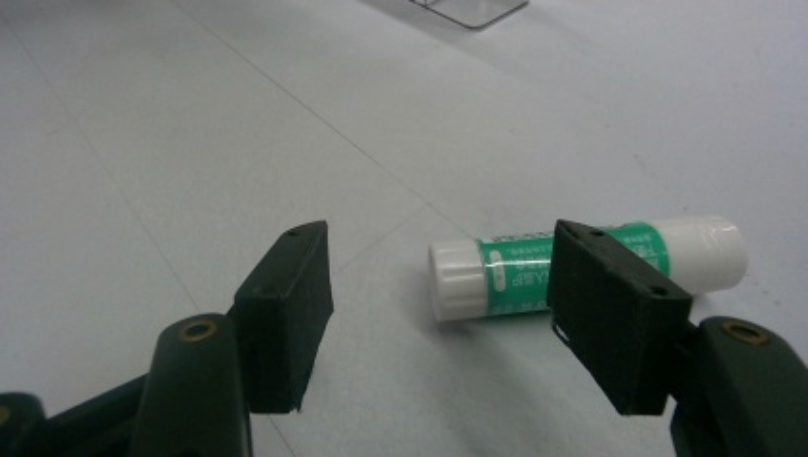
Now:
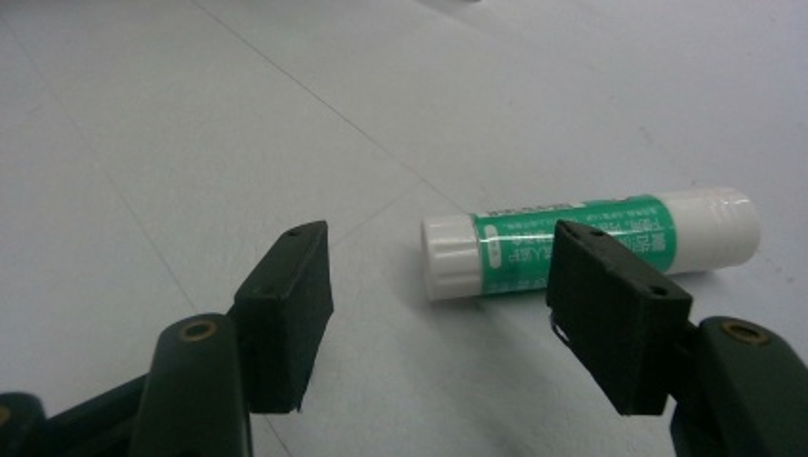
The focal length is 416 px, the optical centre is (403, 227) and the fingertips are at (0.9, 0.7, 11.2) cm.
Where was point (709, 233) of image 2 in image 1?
[700, 258]
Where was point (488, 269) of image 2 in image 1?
[493, 292]
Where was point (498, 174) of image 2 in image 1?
[500, 199]
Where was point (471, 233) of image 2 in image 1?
[477, 258]
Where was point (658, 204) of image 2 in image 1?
[652, 231]
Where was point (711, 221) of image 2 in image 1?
[702, 248]
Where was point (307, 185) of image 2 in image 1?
[318, 208]
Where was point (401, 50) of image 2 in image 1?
[406, 78]
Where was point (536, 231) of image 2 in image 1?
[538, 256]
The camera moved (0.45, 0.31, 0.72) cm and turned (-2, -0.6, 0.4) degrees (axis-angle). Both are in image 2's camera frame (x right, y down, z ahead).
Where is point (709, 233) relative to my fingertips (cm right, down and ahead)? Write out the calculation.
Match in image 1: (700, 258)
Lens distortion: small
Without the rotation = (700, 258) rotated by (2, 0.6, -0.4) degrees = (706, 242)
Disparity in y = 242 - 233 = 9 px, too small to triangulate
Depth by eye: about 11.9 cm
Right of the camera = (x - centre x) * depth / focal length = (709 - 403) * 11.9 / 416 = 8.8 cm
Down from the camera = (y - centre y) * depth / focal length = (233 - 227) * 11.9 / 416 = 0.2 cm
From the fingertips = (right, down, depth) - fingertips = (8.8, 0.2, 11.9) - (0.9, 0.7, 11.2) = (7.9, -0.5, 0.7) cm
If I closed now, would that point be between the fingertips? no
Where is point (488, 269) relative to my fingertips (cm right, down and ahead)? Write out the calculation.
Match in image 1: (493, 292)
Lens distortion: small, but the point shifts too little to triangulate reliably
Depth by eye: about 11.8 cm
Right of the camera = (x - centre x) * depth / focal length = (488 - 403) * 11.8 / 416 = 2.4 cm
Down from the camera = (y - centre y) * depth / focal length = (269 - 227) * 11.8 / 416 = 1.2 cm
From the fingertips = (right, down, depth) - fingertips = (2.4, 1.2, 11.8) - (0.9, 0.7, 11.2) = (1.5, 0.5, 0.6) cm
If I closed now, would that point be between the fingertips? yes
